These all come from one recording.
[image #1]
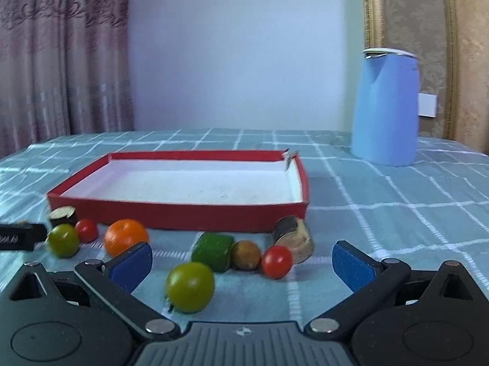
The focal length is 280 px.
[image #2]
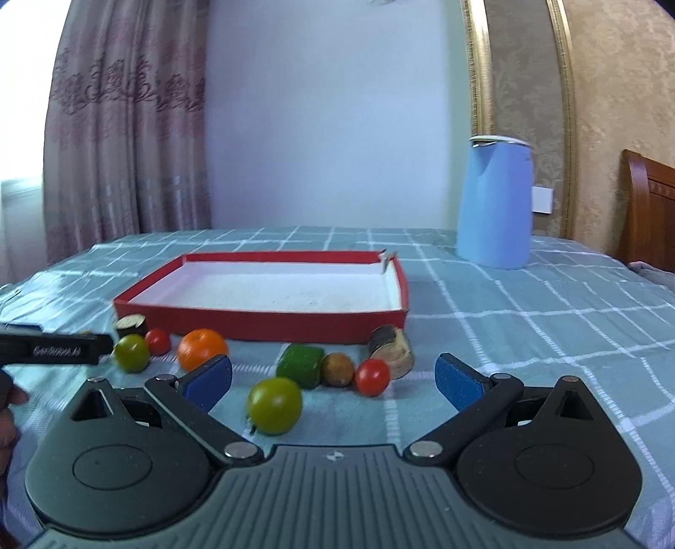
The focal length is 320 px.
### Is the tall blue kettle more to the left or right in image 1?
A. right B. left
A. right

